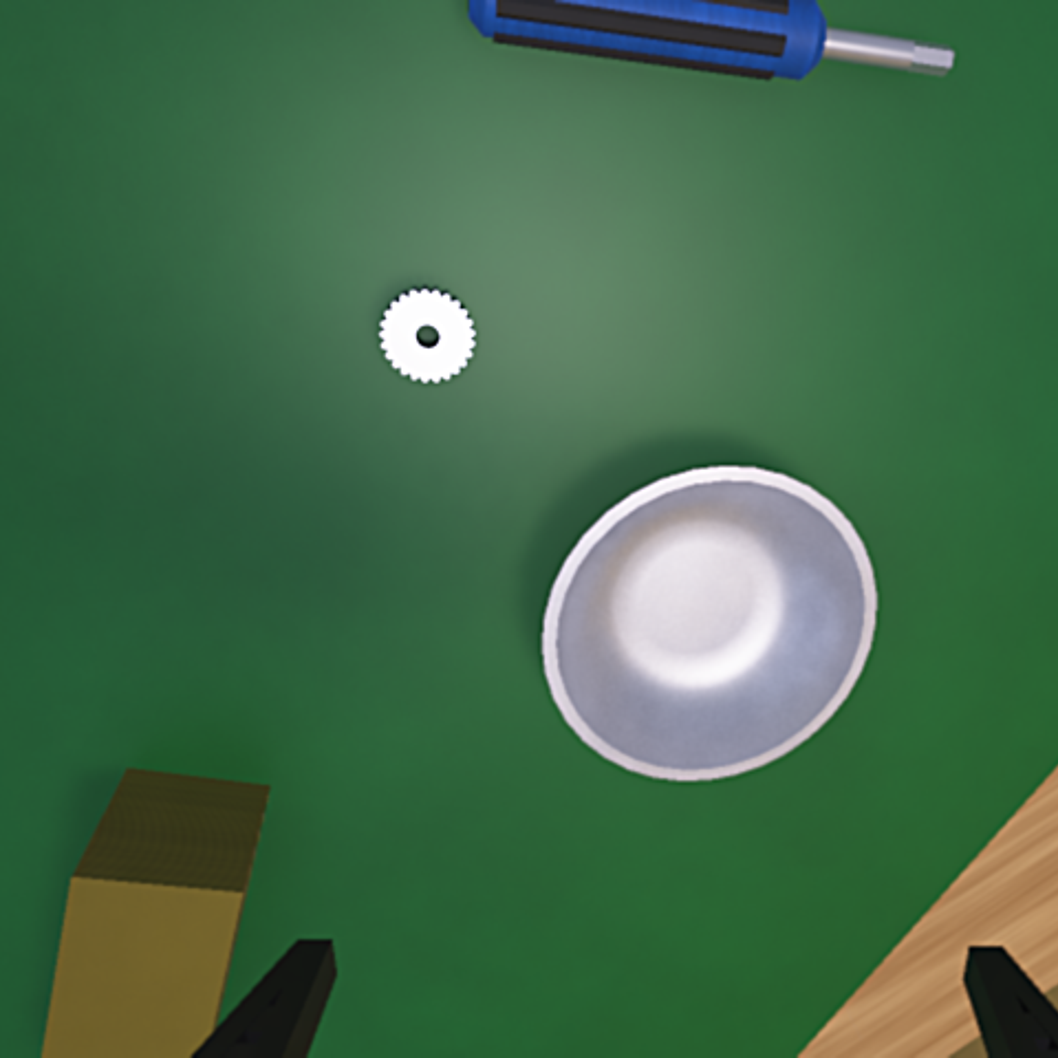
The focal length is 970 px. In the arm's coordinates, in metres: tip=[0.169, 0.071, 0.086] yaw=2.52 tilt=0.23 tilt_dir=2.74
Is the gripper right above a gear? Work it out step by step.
Gear: at (422, 349)
Spot straight below the gripper: (538, 551)
Offset right in the image ≈ -0.025 m
Offset up in the image ≈ 0.054 m
Image right, in the arm's axes = (cos(yaw), sin(yaw)) = (cos(2.52), sin(2.52)) = (-0.813, 0.582)
Image up, in the arm's axes = (-sin(yaw), cos(yaw)) = (-0.582, -0.813)
Move = offset right · image right + offset up · image up = -0.025 · (-0.813, 0.582) + 0.054 · (-0.582, -0.813) = (-0.011, -0.058) m
Goal = tip + move = (0.169, 0.071) + (-0.011, -0.058) = (0.158, 0.013) m
Length of the move = √((-0.011)² + (-0.058)²) = 0.059 m
Lined up (within 0.02 m)? 0.059 ≥ 0.02, so no
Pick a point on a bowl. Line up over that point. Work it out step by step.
Bowl: at (708, 622)
Spot straight below the gripper: (538, 551)
Offset right in the image ≈ 0.044 m
Offset up in the image ≈ -0.022 m
Image right, in the arm's axes = (cos(yaw), sin(yaw)) = (cos(2.52), sin(2.52)) = (-0.813, 0.582)
Image up, in the arm's axes = (-sin(yaw), cos(yaw)) = (-0.582, -0.813)
Move = offset right · image right + offset up · image up = 0.044 · (-0.813, 0.582) + (-0.022) · (-0.582, -0.813) = (-0.023, 0.043) m
Goal = tip + move = (0.169, 0.071) + (-0.023, 0.043) = (0.146, 0.114) m
Length of the move = √((-0.023)² + 0.043²) = 0.049 m
Lined up already (within 0.02 m)? 0.049 ≥ 0.02, so no
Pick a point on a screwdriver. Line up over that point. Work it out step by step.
Screwdriver: at (702, 36)
Spot straight below the gripper: (538, 551)
Offset right in the image ≈ 0.034 m
Offset up in the image ≈ 0.117 m
Image right, in the arm's axes = (cos(yaw), sin(yaw)) = (cos(2.52), sin(2.52)) = (-0.813, 0.582)
Image up, in the arm's axes = (-sin(yaw), cos(yaw)) = (-0.582, -0.813)
Move = offset right · image right + offset up · image up = 0.034 · (-0.813, 0.582) + 0.117 · (-0.582, -0.813) = (-0.096, -0.075) m
Goal = tip + move = (0.169, 0.071) + (-0.096, -0.075) = (0.073, -0.004) m
Length of the move = √((-0.096)² + (-0.075)²) = 0.122 m
Lined up already (within 0.02 m)? 0.122 ≥ 0.02, so no
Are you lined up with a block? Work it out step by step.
Block: at (155, 918)
Spot straight below the gripper: (538, 551)
Offset right in the image ≈ -0.089 m
Offset up in the image ≈ -0.063 m
Image right, in the arm's axes = (cos(yaw), sin(yaw)) = (cos(2.52), sin(2.52)) = (-0.813, 0.582)
Image up, in the arm's axes = (-sin(yaw), cos(yaw)) = (-0.582, -0.813)
Move = offset right · image right + offset up · image up = -0.089 · (-0.813, 0.582) + (-0.063) · (-0.582, -0.813) = (0.109, -0.001) m
Goal = tip + move = (0.169, 0.071) + (0.109, -0.001) = (0.278, 0.070) m
Length of the move = √(0.109² + (-0.001)²) = 0.109 m
Lined up (within 0.02 m)? 0.109 ≥ 0.02, so no
